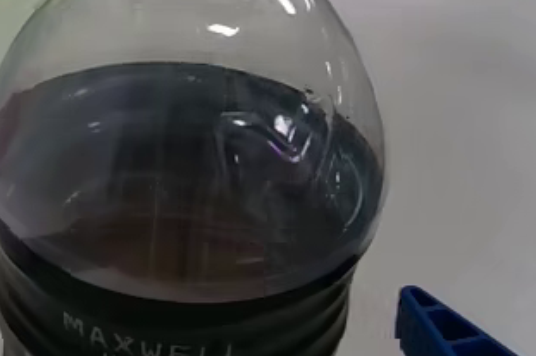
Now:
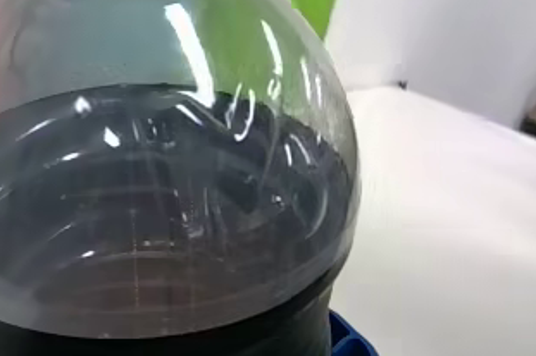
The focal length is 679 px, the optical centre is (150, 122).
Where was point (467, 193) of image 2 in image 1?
out of view
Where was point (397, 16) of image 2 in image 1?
out of view
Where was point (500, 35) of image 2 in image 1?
out of view
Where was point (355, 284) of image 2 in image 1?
hidden
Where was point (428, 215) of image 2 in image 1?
out of view
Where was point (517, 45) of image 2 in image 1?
out of view
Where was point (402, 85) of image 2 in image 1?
out of view
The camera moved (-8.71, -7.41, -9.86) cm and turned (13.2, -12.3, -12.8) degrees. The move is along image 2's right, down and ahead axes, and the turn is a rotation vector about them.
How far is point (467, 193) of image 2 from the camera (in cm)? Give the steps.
Same point in image 1: out of view, so can't triangulate
Depth by eye ≈ 72.1 cm
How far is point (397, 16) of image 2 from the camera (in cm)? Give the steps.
Same point in image 1: out of view, so can't triangulate
Depth by eye ≈ 97.8 cm
